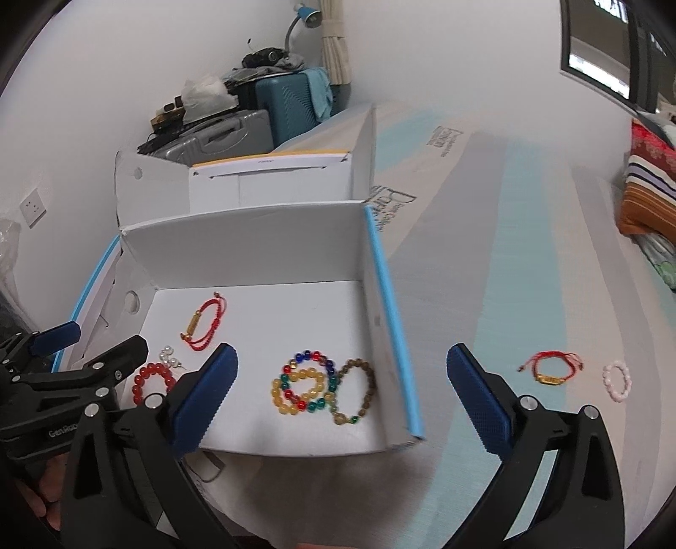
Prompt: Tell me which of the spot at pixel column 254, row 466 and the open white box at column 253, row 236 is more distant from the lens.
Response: the open white box at column 253, row 236

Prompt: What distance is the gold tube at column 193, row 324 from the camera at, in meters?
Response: 0.292 m

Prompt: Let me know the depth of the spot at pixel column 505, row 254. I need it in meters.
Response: 0.397 m

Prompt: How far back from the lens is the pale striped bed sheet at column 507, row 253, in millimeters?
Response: 398 mm

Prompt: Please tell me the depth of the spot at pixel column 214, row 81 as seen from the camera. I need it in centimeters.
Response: 59.9 cm

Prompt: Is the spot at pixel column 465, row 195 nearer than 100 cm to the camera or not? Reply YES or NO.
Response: YES

